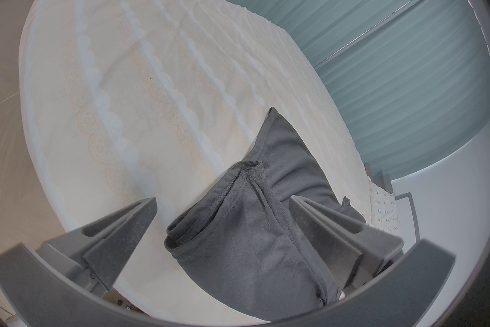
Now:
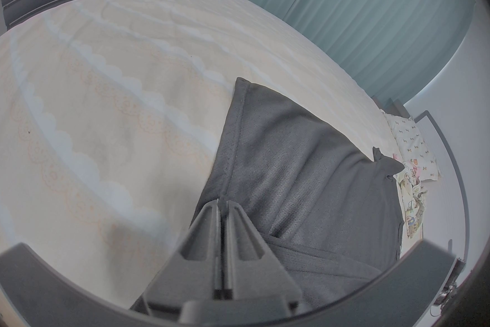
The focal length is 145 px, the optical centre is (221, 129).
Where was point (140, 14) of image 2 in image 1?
[220, 28]
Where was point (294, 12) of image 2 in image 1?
[326, 64]
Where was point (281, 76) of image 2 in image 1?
[296, 116]
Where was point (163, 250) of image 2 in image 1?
[219, 177]
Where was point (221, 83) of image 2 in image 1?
[262, 106]
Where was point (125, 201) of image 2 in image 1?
[209, 145]
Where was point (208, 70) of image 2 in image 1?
[257, 95]
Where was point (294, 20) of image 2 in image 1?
[323, 72]
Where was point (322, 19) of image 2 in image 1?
[347, 80]
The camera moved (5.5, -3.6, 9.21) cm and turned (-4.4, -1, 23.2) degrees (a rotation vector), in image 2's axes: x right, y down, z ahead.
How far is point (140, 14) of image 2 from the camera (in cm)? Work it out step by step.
Same point in image 1: (220, 28)
Lens distortion: too large to triangulate
Depth by eye ≈ 20.9 cm
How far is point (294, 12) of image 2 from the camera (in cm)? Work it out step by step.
Same point in image 1: (326, 64)
Lens distortion: too large to triangulate
Depth by eye ≈ 99.6 cm
